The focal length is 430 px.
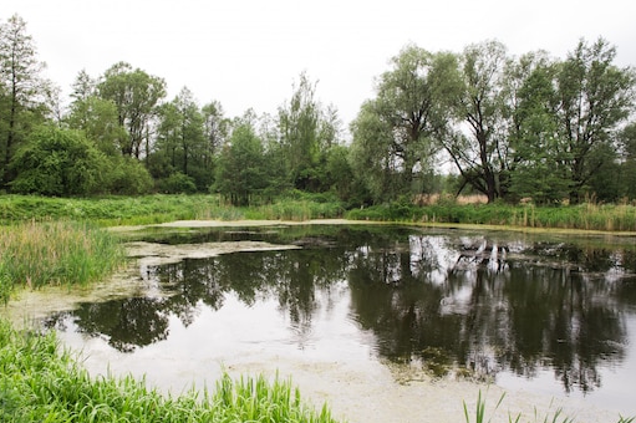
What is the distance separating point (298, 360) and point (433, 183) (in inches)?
957

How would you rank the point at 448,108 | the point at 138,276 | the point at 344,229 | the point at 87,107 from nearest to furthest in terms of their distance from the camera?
the point at 138,276, the point at 344,229, the point at 448,108, the point at 87,107

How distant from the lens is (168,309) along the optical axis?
7.45 m

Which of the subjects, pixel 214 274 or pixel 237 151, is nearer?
pixel 214 274

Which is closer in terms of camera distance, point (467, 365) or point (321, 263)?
point (467, 365)

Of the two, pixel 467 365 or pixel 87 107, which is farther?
pixel 87 107

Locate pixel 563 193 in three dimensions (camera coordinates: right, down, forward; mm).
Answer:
(14028, -999, 25846)

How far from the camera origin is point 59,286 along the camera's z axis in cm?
832

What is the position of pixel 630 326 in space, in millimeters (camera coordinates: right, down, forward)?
(4855, 1804, 6986)

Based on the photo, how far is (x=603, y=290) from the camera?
938 cm

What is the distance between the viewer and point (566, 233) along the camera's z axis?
20.9m

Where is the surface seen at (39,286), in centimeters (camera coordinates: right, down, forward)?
(-545, 147, 808)

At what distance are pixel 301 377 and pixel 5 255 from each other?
6987 millimetres

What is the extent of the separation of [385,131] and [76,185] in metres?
21.5

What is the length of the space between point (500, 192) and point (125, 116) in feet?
130

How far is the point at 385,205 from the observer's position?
95.8 feet

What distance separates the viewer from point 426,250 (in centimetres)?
1560

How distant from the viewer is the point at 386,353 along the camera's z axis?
5524 millimetres

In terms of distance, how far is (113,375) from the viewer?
14.8ft

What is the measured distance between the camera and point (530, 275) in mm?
10921

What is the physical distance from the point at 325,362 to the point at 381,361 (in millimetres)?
685

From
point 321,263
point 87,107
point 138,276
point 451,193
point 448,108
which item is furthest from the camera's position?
point 87,107

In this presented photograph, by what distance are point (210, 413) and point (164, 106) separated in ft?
172
